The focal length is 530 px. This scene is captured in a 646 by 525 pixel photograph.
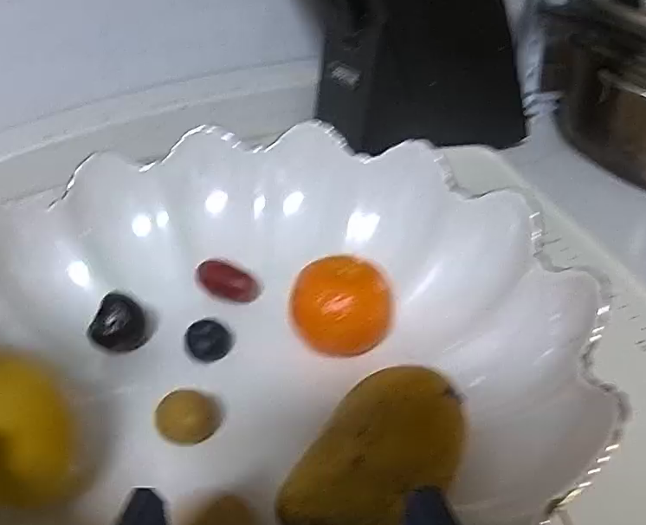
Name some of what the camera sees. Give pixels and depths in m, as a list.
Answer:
- scalloped white bowl (459, 212): 0.248 m
- blueberry (209, 340): 0.232 m
- red date (227, 279): 0.261 m
- tangerine (342, 305): 0.223 m
- big yellow fruit (13, 429): 0.145 m
- small brownish fruit (186, 416): 0.190 m

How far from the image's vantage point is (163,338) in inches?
9.78

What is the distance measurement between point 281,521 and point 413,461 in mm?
47

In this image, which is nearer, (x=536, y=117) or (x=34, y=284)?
(x=34, y=284)

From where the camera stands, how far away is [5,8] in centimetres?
32.5

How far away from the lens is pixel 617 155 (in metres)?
0.405

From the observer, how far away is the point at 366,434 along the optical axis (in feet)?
0.532

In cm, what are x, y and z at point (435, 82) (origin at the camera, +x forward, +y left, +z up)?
(37.3, -8.3, 13.4)

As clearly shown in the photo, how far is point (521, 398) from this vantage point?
18.5 cm

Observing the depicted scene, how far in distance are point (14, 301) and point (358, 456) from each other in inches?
7.34

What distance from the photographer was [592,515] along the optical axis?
0.177 metres

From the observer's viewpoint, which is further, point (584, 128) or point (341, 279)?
point (584, 128)

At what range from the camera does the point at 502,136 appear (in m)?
0.428

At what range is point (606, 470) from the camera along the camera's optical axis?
0.193m

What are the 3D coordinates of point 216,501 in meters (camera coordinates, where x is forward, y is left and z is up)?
(0.175, 0.038, -0.085)

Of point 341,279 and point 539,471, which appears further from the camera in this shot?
point 341,279

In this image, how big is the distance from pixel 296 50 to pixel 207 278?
0.887 feet

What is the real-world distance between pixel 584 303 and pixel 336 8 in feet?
0.931
